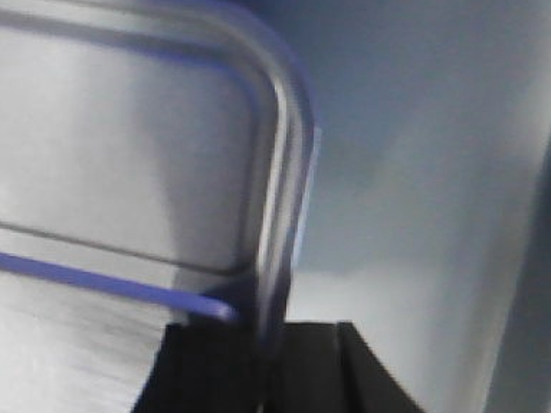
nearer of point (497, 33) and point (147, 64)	point (147, 64)
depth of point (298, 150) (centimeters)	10.8
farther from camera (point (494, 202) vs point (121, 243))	point (494, 202)
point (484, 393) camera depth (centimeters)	16.7
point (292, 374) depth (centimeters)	10.0
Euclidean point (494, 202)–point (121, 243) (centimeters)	7.7
